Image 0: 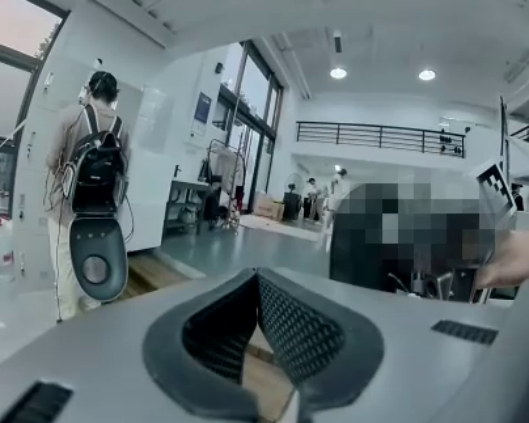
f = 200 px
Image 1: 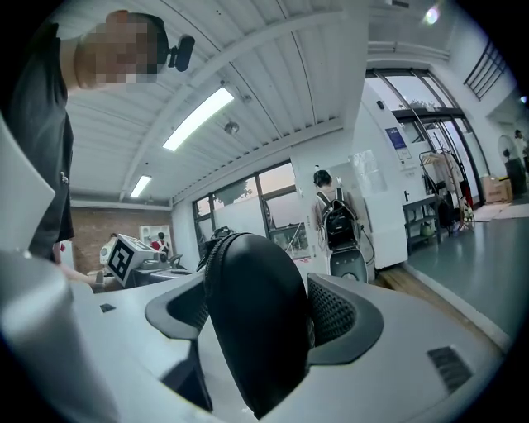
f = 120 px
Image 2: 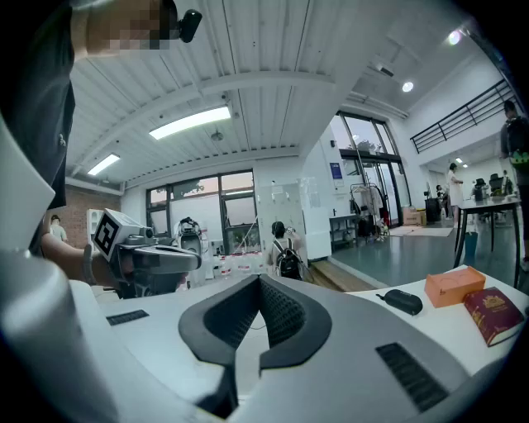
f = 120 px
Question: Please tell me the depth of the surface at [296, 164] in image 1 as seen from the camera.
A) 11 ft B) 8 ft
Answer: B

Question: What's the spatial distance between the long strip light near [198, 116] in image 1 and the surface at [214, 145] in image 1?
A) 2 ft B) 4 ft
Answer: B

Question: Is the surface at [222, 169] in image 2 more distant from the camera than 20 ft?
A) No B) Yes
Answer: A

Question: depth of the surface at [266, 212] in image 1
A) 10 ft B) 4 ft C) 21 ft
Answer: A

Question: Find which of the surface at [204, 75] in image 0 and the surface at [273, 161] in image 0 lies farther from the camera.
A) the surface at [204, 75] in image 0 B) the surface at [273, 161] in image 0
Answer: B

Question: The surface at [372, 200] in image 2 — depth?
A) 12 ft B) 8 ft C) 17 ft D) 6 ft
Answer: B

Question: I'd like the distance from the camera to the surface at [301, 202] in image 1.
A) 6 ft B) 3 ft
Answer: A

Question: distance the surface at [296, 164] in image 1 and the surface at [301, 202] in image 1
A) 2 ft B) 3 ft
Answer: B

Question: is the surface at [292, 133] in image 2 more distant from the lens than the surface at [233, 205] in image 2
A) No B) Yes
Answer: A

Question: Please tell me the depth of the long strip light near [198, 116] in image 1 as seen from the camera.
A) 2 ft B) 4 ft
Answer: B

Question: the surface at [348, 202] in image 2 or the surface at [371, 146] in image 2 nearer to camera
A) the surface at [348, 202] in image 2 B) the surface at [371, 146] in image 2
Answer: A

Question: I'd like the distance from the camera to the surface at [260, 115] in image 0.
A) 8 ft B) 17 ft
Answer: B

